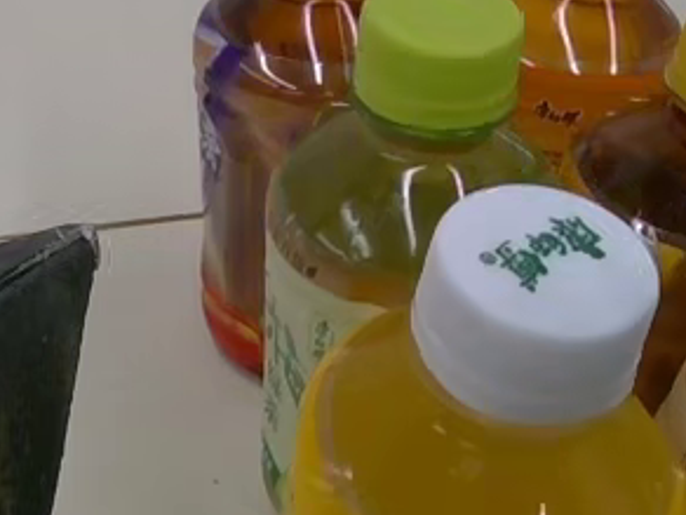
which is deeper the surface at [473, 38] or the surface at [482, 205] The surface at [473, 38]
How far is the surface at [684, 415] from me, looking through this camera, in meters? Approximately 0.164 m
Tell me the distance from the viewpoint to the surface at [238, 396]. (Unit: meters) Approximately 0.287 m
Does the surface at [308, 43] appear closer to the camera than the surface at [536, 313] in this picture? No
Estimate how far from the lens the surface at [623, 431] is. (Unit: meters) Approximately 0.127 m
